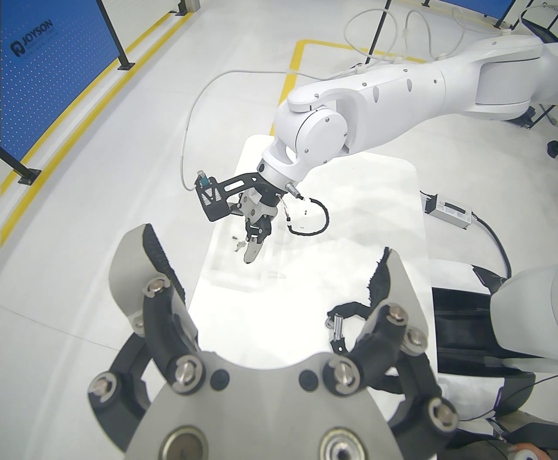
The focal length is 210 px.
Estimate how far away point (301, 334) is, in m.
0.481
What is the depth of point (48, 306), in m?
1.069
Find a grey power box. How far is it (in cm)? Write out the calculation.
Location: (444, 208)
Edges: (426, 201), (471, 219)
Span in the image = sqrt((471 - 426)^2 + (219 - 201)^2) = 48 px
Actual span ≈ 28.9 cm
Distance from the camera = focal length * actual span / span in the image = 210 * 28.9 / 48 = 126.4 cm
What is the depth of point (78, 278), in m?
1.141
